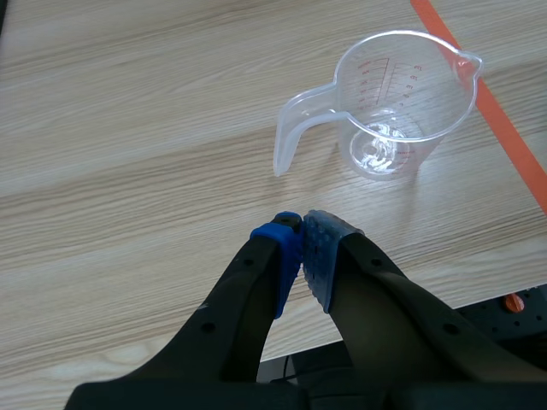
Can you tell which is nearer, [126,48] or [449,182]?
[449,182]

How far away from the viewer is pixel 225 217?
0.29 meters

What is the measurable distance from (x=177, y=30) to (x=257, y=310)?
410mm

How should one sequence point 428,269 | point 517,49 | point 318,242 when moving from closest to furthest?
point 318,242, point 428,269, point 517,49

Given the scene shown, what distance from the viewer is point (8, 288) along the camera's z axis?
0.938 feet

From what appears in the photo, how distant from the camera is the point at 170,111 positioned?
34.6 cm

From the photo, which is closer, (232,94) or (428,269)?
(428,269)

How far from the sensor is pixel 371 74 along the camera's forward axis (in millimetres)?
267

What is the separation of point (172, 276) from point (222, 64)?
234 millimetres

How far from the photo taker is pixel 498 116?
12.11 inches

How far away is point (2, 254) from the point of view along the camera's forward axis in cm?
29.9

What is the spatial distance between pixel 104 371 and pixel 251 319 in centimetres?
23.9

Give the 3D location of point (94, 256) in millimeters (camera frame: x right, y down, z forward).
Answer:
(-158, 40, 290)

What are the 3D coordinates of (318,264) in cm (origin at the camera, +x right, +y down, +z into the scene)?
(1.3, 1.6, 10.3)

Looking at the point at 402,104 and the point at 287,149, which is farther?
the point at 402,104

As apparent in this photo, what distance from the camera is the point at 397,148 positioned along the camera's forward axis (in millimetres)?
221

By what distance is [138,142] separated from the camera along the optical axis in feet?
1.10

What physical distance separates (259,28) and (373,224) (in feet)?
0.86

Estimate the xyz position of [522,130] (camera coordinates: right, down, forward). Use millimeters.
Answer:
(222, -73, 300)

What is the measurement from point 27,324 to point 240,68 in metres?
0.31

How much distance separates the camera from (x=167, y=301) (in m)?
0.27

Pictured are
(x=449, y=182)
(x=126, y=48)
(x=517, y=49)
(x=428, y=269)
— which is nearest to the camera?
(x=428, y=269)

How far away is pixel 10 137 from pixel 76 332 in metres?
0.23
